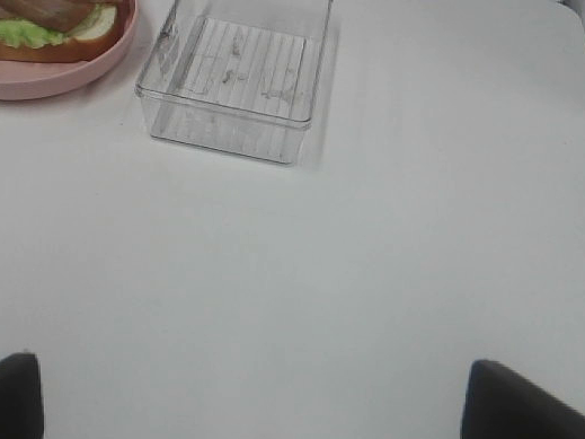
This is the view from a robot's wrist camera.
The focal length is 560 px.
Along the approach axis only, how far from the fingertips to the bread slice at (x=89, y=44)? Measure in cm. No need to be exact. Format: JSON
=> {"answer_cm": 40}
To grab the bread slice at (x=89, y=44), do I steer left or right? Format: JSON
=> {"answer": "left"}
